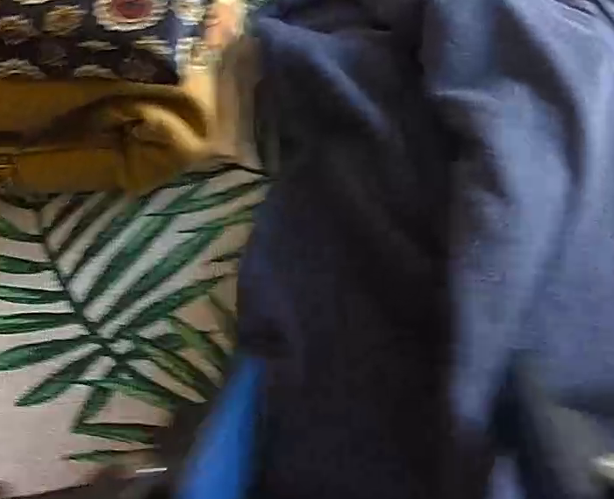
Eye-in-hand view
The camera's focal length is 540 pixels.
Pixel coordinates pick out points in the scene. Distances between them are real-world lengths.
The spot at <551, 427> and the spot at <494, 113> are 9.4 cm apart.
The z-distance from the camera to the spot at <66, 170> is 14.8 cm.
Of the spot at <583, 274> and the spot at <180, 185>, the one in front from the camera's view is the spot at <583, 274>.
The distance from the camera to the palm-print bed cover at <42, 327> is 13.3 cm.
